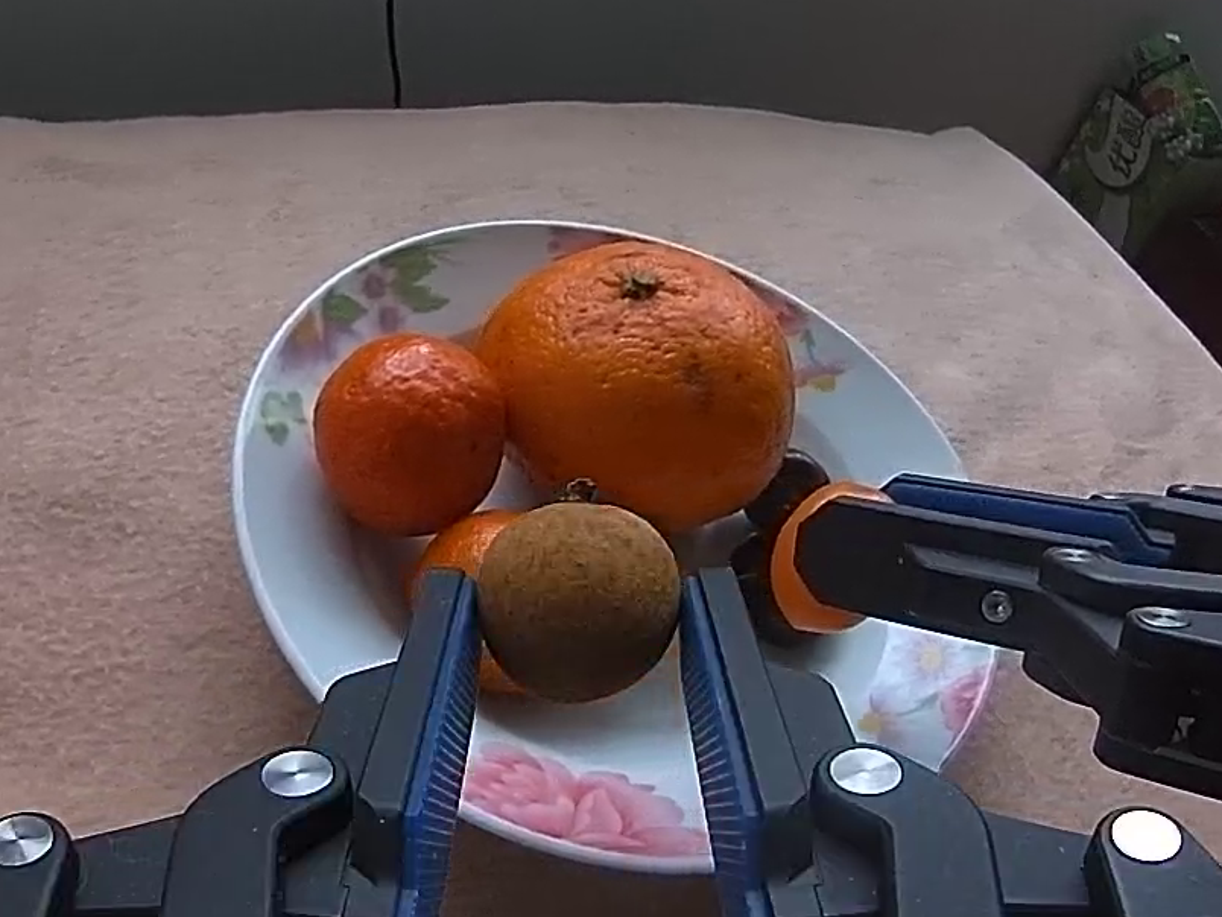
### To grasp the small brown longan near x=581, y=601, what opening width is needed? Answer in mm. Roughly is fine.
25 mm.

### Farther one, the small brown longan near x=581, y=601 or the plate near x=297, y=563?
The plate.

